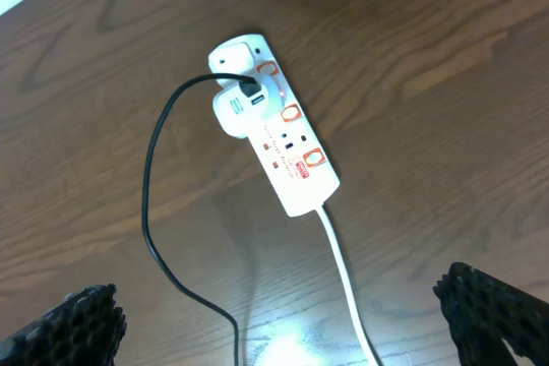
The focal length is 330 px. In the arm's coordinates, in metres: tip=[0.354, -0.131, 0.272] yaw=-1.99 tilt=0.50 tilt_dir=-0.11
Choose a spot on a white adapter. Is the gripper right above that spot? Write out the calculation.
White adapter: at (235, 107)
Going straight down, the gripper lands at: (307, 225)
Gap right in the image ≈ -0.068 m
Gap up in the image ≈ 0.120 m
Image right, in the arm's axes = (cos(yaw), sin(yaw)) = (cos(-1.99), sin(-1.99)) = (-0.407, -0.913)
Image up, in the arm's axes = (-sin(yaw), cos(yaw)) = (0.913, -0.407)
Move = gap right * image right + gap up * image up = -0.068 * (-0.407, -0.913) + 0.120 * (0.913, -0.407) = (0.137, 0.013) m
New position = tip + move = (0.354, -0.131) + (0.137, 0.013) = (0.491, -0.118) m
Length of the move = sqrt(0.137^2 + 0.013^2) = 0.138 m
Lined up (within 0.02 m)? 0.138 >= 0.02, so no
